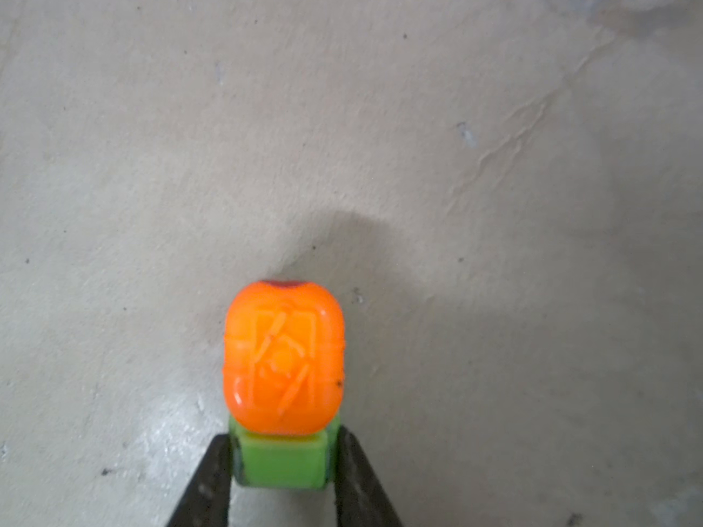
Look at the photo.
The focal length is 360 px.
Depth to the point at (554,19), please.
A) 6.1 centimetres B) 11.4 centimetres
B
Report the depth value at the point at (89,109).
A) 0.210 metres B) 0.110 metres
B
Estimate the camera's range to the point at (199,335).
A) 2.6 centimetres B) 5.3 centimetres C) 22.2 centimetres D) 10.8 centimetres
D
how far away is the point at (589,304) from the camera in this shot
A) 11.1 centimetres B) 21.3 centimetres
A
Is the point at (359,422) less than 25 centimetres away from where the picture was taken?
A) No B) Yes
B
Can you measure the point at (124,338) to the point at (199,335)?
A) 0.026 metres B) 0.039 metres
A
